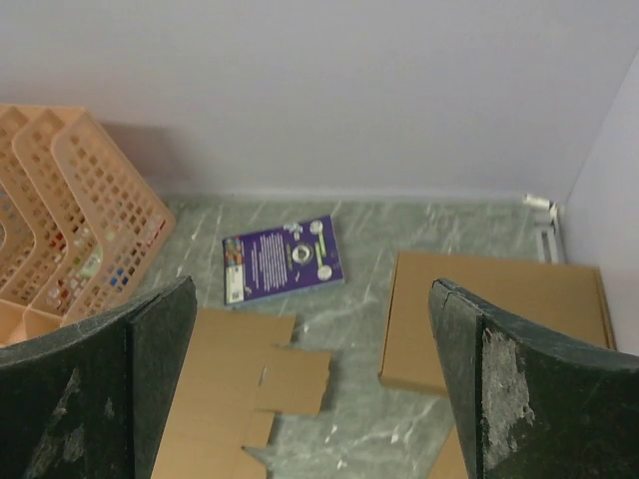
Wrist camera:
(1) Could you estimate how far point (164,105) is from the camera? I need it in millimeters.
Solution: 641 mm
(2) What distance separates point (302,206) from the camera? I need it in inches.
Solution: 29.3 in
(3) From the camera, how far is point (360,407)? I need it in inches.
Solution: 20.4 in
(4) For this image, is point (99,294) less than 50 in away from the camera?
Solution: yep
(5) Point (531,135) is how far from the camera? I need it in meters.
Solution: 0.553 m
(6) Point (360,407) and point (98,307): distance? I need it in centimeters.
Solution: 45.2 cm
